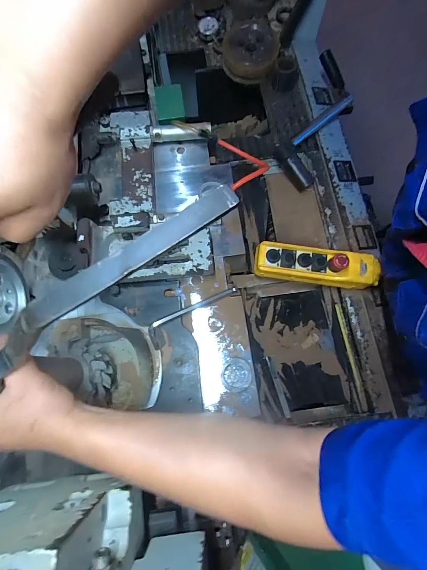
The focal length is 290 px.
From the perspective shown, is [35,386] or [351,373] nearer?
[35,386]

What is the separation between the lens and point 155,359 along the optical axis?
50.9cm

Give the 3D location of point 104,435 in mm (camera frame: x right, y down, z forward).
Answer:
(-107, 147, 283)

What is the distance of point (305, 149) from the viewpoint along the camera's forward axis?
0.668 metres

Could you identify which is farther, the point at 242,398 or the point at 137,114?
the point at 137,114

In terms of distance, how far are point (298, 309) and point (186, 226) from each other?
0.435 m

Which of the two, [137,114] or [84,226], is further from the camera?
[137,114]

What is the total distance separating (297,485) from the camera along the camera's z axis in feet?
0.820

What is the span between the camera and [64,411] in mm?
290

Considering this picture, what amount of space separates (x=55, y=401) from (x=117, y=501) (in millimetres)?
138

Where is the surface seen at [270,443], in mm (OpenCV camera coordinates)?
(55, 153, 277)

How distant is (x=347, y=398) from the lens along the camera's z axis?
0.547 metres

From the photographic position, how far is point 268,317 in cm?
62.3

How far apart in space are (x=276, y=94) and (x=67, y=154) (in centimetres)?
69.0

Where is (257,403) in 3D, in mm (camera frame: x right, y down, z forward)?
(74, 198, 483)

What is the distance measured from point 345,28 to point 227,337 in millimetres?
769

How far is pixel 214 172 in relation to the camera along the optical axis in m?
0.606

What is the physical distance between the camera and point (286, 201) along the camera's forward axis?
67.3 centimetres

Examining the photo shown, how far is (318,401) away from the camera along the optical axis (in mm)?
549

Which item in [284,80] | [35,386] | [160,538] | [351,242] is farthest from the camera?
[284,80]

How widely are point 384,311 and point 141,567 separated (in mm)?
540

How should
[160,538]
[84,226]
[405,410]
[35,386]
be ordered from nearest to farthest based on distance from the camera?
[35,386]
[160,538]
[84,226]
[405,410]

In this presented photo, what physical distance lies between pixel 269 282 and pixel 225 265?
0.338ft
